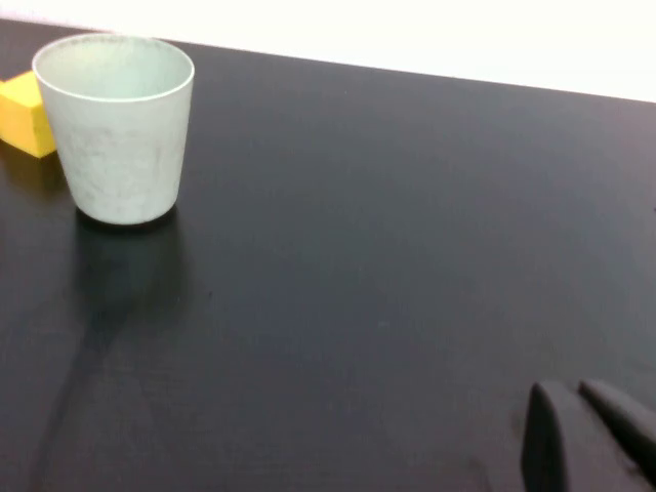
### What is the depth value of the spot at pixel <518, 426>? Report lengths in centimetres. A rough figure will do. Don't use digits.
thirty centimetres

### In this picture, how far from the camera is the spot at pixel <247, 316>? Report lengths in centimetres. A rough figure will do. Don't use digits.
thirty-two centimetres

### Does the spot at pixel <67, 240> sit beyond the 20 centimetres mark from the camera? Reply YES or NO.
YES

